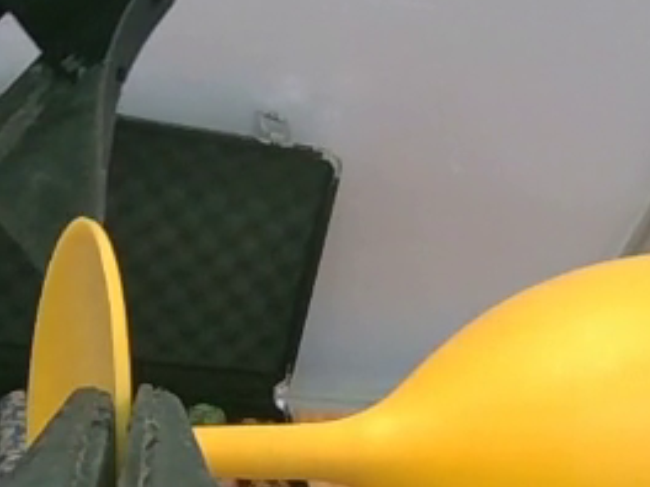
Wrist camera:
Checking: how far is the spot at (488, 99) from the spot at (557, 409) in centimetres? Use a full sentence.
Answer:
A string stretched from the spot at (488, 99) to the spot at (557, 409) would measure 74.4 cm.
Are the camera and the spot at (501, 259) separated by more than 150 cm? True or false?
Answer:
false
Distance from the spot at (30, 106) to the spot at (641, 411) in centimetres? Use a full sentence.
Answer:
Between the spot at (641, 411) and the spot at (30, 106), the distance is 23.0 cm.
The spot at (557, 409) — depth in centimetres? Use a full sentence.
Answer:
The spot at (557, 409) lies at roughly 18.4 cm from the camera.
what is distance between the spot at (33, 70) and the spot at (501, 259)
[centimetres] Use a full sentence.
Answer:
A string stretched from the spot at (33, 70) to the spot at (501, 259) would measure 71.7 cm.
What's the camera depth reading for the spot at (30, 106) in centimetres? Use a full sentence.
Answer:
The spot at (30, 106) lies at roughly 34.2 cm from the camera.
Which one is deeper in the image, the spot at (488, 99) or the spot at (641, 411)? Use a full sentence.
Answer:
Given the spot at (641, 411) and the spot at (488, 99), the farther one from the lens is the spot at (488, 99).
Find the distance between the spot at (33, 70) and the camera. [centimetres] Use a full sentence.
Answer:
Measured from the camera, the spot at (33, 70) is 34.9 cm away.
